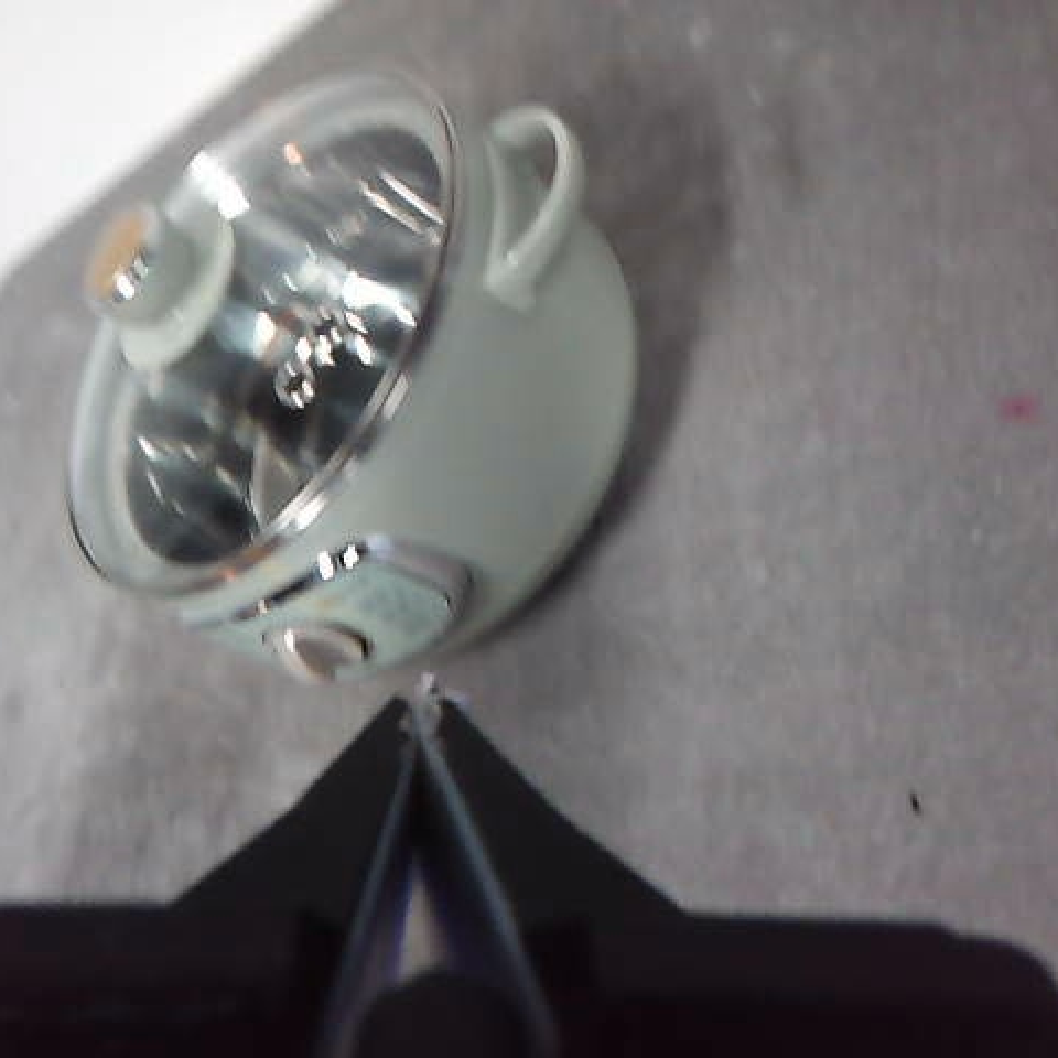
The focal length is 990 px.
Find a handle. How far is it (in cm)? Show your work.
Location: (516, 263)
Opposite edges: (532, 305), (538, 107)
Size in the image = sqrt((538 - 532)^2 + (305 - 107)^2) = 198 px
True size ≈ 6.9 cm
Distance from the camera = focal length * true size / size in the image = 990 * 6.9 / 198 = 34.5 cm
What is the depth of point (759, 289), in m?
0.41
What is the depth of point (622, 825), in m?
0.37
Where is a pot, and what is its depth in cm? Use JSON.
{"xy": [340, 516], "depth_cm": 34.2}
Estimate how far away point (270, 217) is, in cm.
44.3
